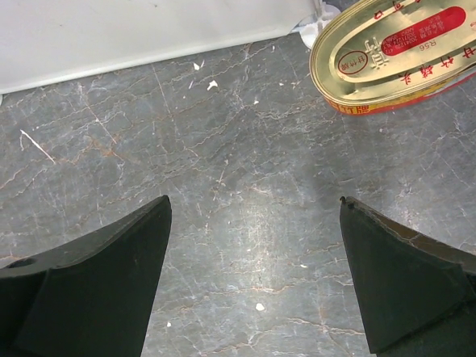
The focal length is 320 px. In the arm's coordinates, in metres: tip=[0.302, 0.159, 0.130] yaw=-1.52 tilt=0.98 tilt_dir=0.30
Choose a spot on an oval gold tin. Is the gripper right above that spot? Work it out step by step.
Oval gold tin: pixel (420, 35)
Where the gripper would land: (303, 198)
Gap right in the image ≈ 0.084 m
Gap up in the image ≈ 0.106 m
Image right, in the arm's axes = (cos(yaw), sin(yaw)) = (cos(-1.52), sin(-1.52)) = (0.051, -0.999)
Image up, in the arm's axes = (-sin(yaw), cos(yaw)) = (0.999, 0.051)
Move = gap right × image right + gap up × image up = 0.084 × (0.051, -0.999) + 0.106 × (0.999, 0.051) = (0.110, -0.079) m
New position = tip + move = (0.302, 0.159) + (0.110, -0.079) = (0.412, 0.080) m
Length of the move = √(0.110² + (-0.079)²) = 0.135 m
Lined up (within 0.02 m)? 0.135 ≥ 0.02, so no
